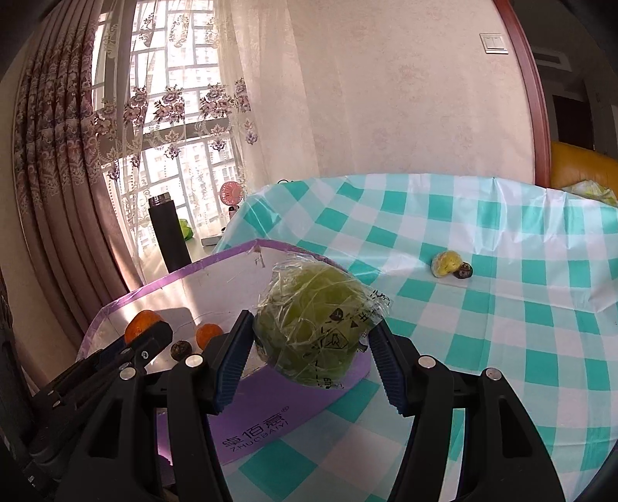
In this photo, does the spot at x=449, y=144 lie less than 1 metre from the point the shot was taken from?
Yes.
For this image, is the camera closer to the wrapped green fruit at x=312, y=332 or not, when compared with the teal-and-white checked tablecloth at x=482, y=308?
Yes.
Need to know the nearer one: the spot at x=285, y=342 or the spot at x=238, y=238.
The spot at x=285, y=342 is in front.
Seen from the camera, which is farther off, the spot at x=447, y=159 or the spot at x=340, y=179?
The farther one is the spot at x=447, y=159.
In three-dimensional space, how far apart are the teal-and-white checked tablecloth at x=482, y=308 and the wrapped green fruit at x=312, y=332? A rough figure will do.
approx 0.34 metres
